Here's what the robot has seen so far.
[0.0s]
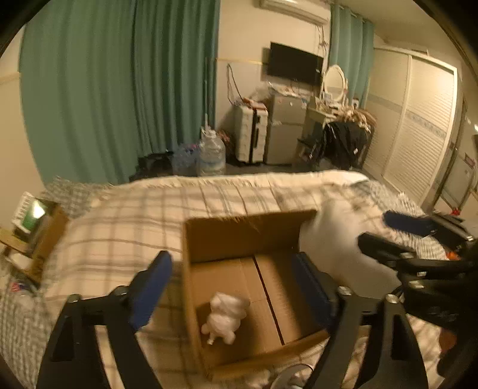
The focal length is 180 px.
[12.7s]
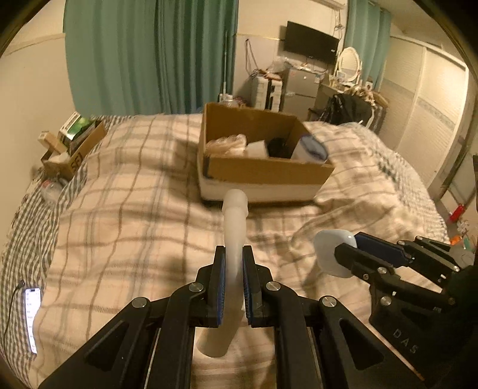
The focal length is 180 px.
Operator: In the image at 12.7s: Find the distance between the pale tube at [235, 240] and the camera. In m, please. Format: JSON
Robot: {"value_m": 0.119}
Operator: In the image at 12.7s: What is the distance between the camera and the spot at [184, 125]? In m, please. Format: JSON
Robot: {"value_m": 0.415}
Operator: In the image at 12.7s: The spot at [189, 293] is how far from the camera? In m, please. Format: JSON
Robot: {"value_m": 0.073}
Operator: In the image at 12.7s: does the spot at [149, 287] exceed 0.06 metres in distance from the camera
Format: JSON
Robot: {"value": true}
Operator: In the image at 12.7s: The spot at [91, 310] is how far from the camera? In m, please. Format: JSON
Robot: {"value_m": 0.116}
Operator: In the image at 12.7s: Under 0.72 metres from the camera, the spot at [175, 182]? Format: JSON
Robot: {"value": true}
